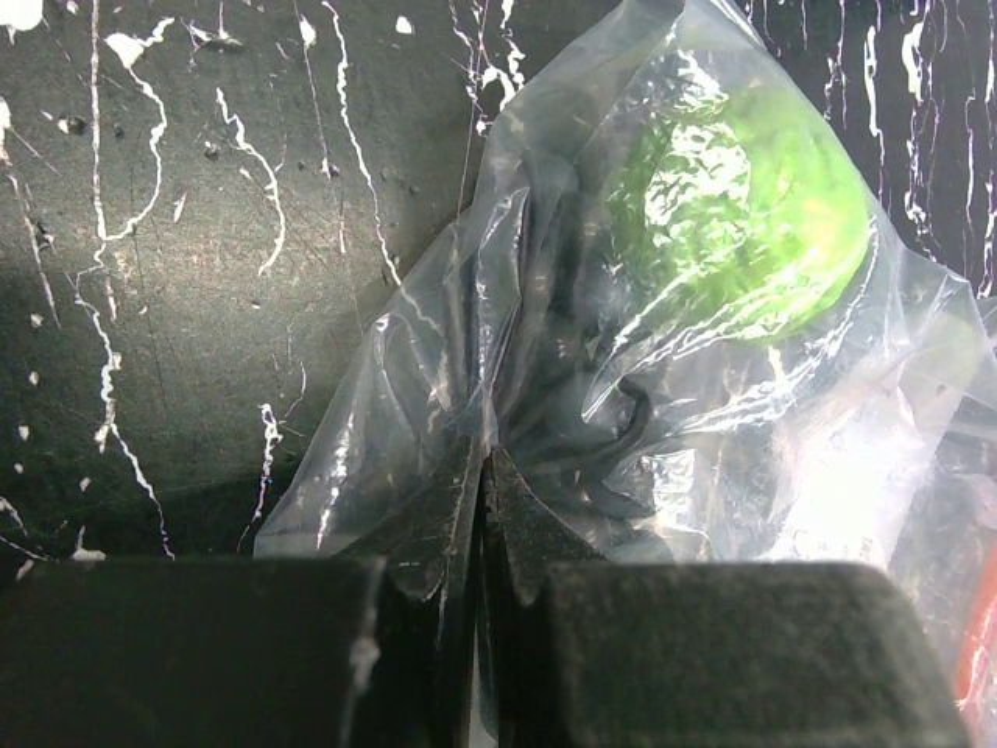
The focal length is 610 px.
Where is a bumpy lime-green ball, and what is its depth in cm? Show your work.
Position in the image: (736, 198)
Opposite edges: (708, 108), (771, 338)
Span in the image = sqrt((771 - 708)^2 + (338 - 108)^2) = 238 px
True span ≈ 6.1 cm
Depth = focal length * true span / span in the image = 610 * 6.1 / 238 = 15.6 cm
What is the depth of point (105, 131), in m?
0.120
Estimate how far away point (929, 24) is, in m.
0.340
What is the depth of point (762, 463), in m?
0.172
